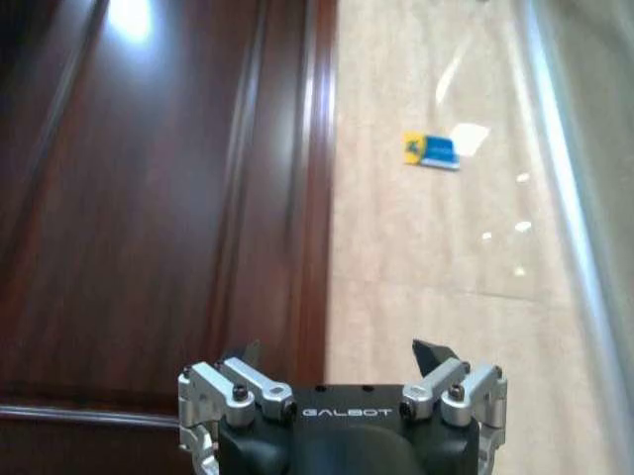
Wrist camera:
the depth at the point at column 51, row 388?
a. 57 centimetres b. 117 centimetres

a

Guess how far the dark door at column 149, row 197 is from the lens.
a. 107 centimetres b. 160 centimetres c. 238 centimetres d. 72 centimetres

d

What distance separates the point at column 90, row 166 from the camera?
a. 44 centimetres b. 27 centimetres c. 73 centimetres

c

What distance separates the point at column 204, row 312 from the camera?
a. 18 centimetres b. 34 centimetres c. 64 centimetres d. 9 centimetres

c

